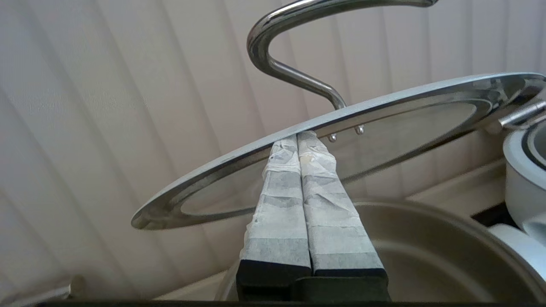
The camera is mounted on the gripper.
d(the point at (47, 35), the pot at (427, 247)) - 53.4 centimetres
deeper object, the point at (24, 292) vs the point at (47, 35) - the point at (24, 292)
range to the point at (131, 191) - 40.9 centimetres
